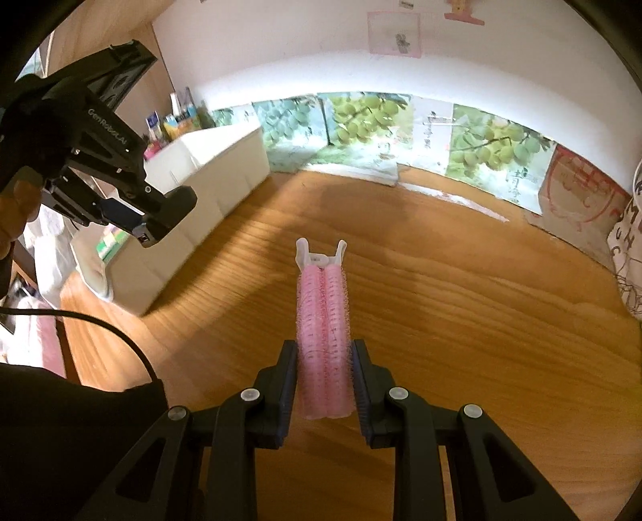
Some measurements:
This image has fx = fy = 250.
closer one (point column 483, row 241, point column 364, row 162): Point column 483, row 241.
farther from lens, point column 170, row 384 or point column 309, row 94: Point column 309, row 94.
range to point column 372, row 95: 28.5 cm.
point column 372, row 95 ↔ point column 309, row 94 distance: 10.9 cm.
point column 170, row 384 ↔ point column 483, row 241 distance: 36.5 cm.
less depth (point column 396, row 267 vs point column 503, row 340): Point column 503, row 340.
